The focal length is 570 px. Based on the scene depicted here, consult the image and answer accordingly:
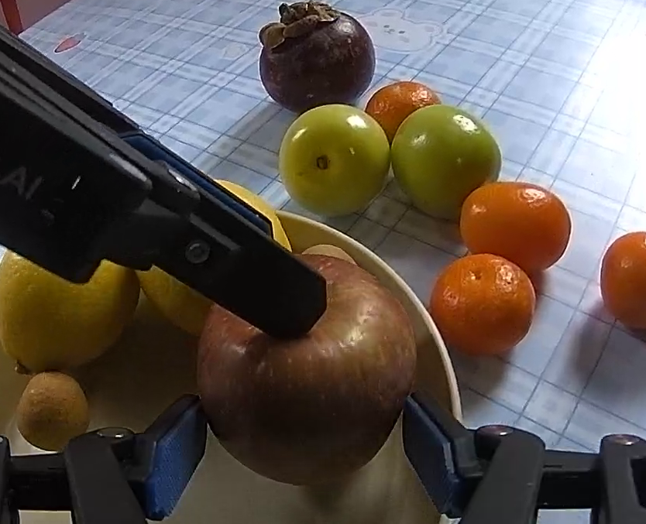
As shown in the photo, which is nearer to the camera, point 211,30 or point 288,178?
point 288,178

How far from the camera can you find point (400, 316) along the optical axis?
13.4 cm

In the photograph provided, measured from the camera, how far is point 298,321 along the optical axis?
117 mm

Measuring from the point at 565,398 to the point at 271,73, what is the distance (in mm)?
203

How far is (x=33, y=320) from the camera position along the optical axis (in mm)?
172

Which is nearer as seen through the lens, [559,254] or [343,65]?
[559,254]

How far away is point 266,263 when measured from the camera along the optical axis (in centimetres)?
12.0

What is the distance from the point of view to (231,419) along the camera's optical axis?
11.9 centimetres

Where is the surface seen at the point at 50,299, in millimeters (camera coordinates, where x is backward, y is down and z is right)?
(-175, 13, -89)

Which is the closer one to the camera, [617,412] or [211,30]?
[617,412]

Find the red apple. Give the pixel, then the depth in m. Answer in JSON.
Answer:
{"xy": [306, 375], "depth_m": 0.115}

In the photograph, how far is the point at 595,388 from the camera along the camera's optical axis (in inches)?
7.26

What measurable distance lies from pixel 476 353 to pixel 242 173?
0.496ft

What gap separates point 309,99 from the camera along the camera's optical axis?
0.920 ft

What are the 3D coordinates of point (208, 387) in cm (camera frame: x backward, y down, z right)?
(-12.3, 2.8, -2.5)

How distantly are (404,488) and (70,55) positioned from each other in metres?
0.42

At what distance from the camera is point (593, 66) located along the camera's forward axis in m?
0.31
